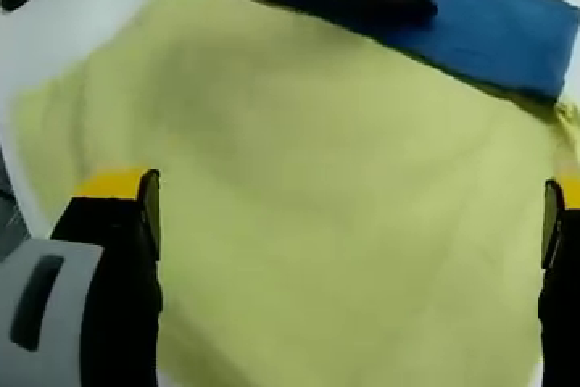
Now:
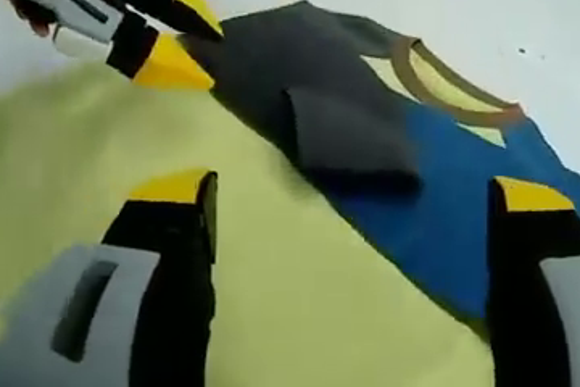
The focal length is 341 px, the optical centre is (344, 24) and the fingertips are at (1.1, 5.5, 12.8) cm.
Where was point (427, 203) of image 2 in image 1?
[445, 27]
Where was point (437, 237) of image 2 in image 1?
[462, 45]
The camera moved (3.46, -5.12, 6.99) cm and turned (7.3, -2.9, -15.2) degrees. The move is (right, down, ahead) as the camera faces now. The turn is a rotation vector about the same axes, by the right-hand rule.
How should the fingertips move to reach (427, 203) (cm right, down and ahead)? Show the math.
Same point in image 1: (445, 27)
Lens distortion: too large to triangulate
Depth ≈ 17.9 cm
Right of the camera ≈ 5.0 cm
Down from the camera ≈ 10.7 cm
From the fingertips = (right, down, depth) - fingertips = (5.0, 10.7, 17.9) - (1.1, 5.5, 12.8) = (3.9, 5.2, 5.1) cm
Between the fingers? no
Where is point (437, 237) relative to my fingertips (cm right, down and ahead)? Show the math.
Same point in image 1: (462, 45)
Lens distortion: too large to triangulate
Depth ≈ 15.9 cm
Right of the camera ≈ 5.2 cm
Down from the camera ≈ 12.0 cm
From the fingertips = (right, down, depth) - fingertips = (5.2, 12.0, 15.9) - (1.1, 5.5, 12.8) = (4.1, 6.5, 3.1) cm
Between the fingers? no
